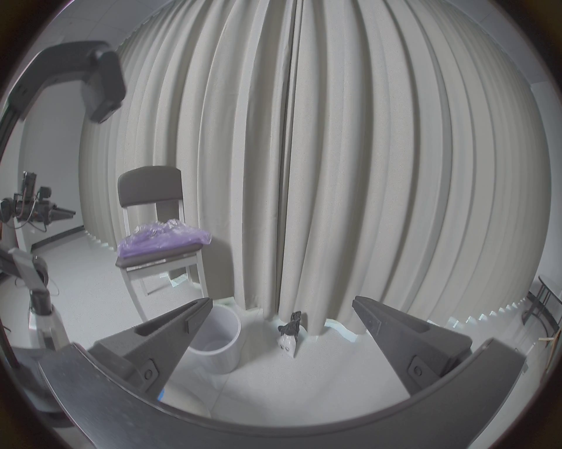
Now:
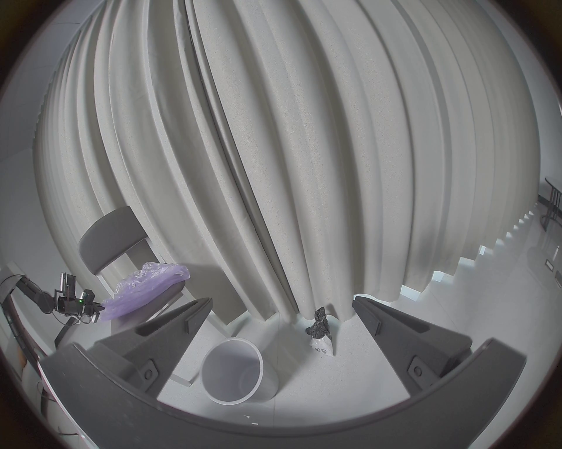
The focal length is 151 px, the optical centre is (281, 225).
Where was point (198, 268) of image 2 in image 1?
[215, 241]
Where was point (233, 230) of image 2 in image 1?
[258, 224]
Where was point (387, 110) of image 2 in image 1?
[400, 182]
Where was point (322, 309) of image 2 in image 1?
[299, 313]
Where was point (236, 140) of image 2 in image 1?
[292, 164]
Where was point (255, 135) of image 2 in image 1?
[306, 166]
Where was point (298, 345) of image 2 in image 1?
[265, 339]
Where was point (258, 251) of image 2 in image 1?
[272, 245]
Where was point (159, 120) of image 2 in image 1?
[243, 122]
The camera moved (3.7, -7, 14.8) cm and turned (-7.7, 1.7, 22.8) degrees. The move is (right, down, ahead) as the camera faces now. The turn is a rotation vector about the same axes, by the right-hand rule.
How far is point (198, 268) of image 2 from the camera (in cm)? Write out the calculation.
In image 1: (215, 241)
Lens distortion: too large to triangulate
Depth ≈ 59.6 cm
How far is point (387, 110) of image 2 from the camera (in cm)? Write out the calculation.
In image 1: (400, 182)
Lens distortion: too large to triangulate
Depth ≈ 28.1 cm
